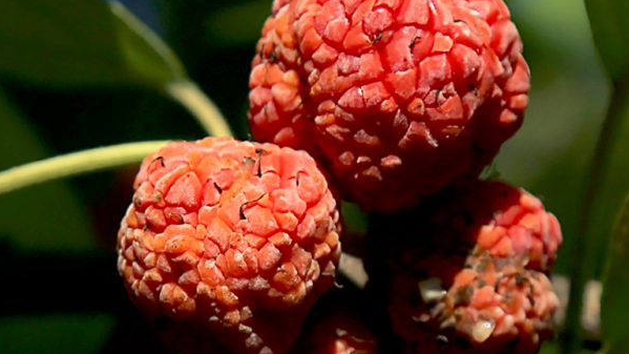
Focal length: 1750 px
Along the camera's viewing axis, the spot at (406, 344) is 16.5cm out.
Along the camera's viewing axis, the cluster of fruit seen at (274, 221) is 15.1cm out.
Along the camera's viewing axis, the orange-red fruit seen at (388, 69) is 15.3cm out.
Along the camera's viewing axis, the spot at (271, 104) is 16.1cm out.
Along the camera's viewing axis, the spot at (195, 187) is 15.3cm out.
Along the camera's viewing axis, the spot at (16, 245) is 22.1cm out.
